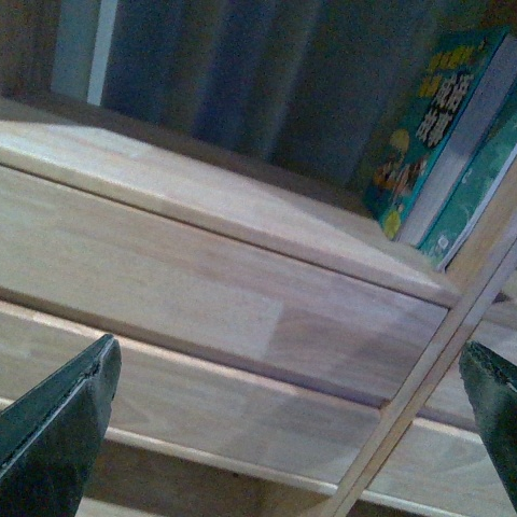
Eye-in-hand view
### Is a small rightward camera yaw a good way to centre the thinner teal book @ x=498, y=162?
Yes

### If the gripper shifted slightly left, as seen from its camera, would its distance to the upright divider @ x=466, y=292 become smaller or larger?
Larger

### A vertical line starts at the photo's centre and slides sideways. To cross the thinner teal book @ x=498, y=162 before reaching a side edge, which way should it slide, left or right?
Right

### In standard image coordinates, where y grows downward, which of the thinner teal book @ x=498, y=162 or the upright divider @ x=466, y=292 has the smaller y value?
The thinner teal book

